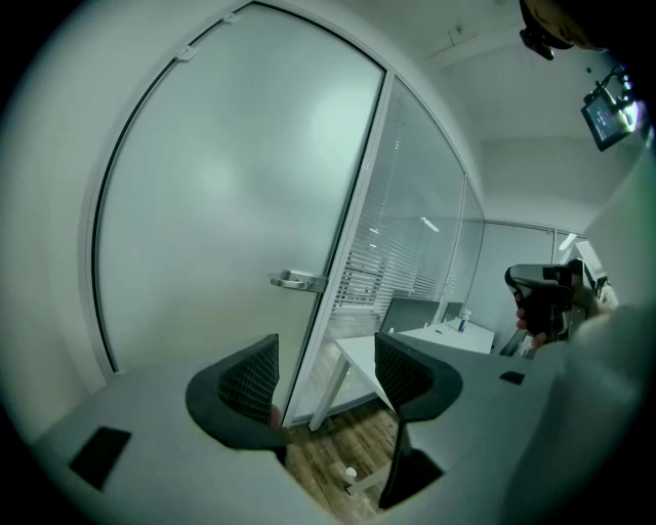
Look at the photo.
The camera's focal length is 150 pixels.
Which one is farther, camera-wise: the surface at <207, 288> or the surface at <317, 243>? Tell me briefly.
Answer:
That would be the surface at <317, 243>.
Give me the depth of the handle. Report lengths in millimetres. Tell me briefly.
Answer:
556 millimeters.
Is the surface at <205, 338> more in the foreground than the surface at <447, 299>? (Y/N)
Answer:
Y
